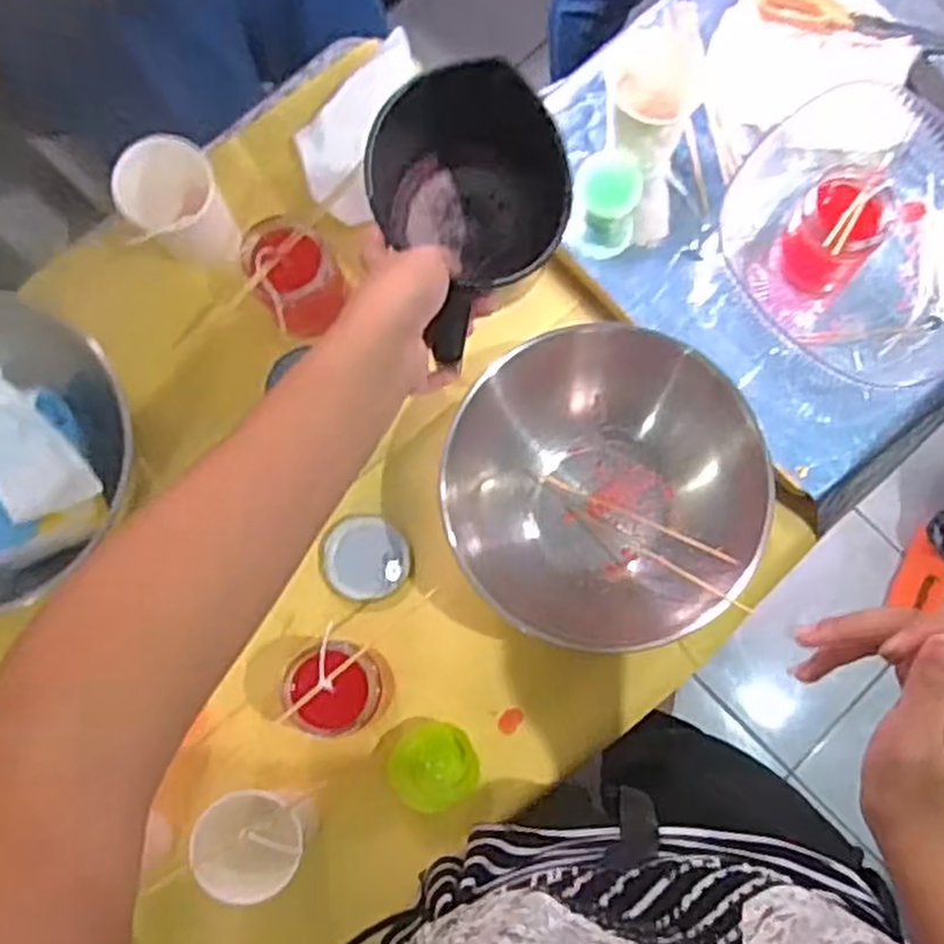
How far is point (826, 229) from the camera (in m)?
0.624
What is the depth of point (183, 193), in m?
0.638
